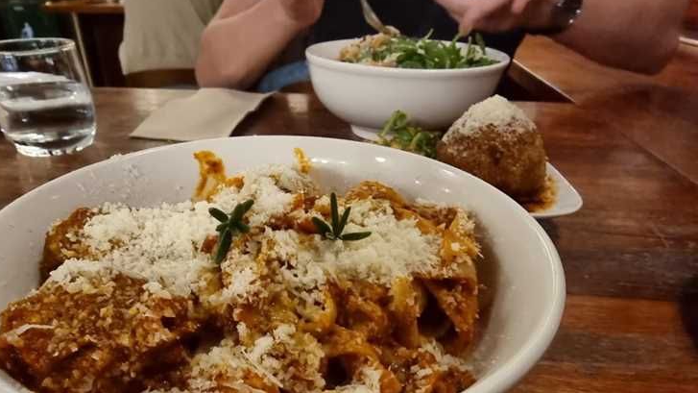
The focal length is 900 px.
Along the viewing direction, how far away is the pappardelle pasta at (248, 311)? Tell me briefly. About 348 mm.
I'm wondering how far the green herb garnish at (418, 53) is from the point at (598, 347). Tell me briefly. 353 mm or so.
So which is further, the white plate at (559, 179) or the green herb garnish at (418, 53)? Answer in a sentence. The green herb garnish is further away.
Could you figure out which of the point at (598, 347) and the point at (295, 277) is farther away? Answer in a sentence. That would be the point at (598, 347).
